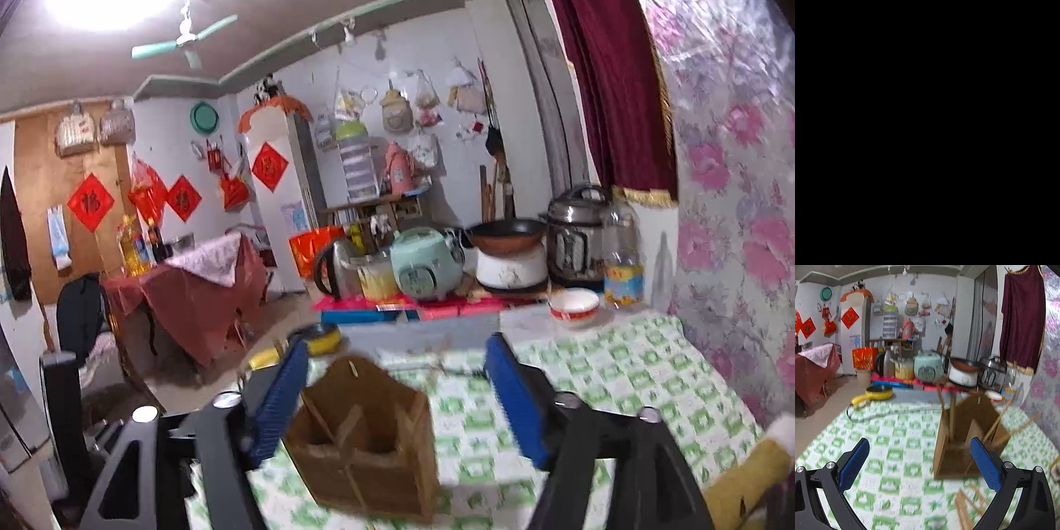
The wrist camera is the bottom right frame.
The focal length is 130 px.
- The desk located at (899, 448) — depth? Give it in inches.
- 12.6 in.
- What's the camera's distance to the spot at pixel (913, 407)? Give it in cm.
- 55.7 cm.
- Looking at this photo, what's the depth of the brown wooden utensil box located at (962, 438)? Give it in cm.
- 26.7 cm.
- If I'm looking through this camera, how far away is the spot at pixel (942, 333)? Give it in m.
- 2.137 m.
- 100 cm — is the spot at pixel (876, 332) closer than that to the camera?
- No.
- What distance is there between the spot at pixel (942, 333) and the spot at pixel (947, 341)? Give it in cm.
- 20.0 cm.
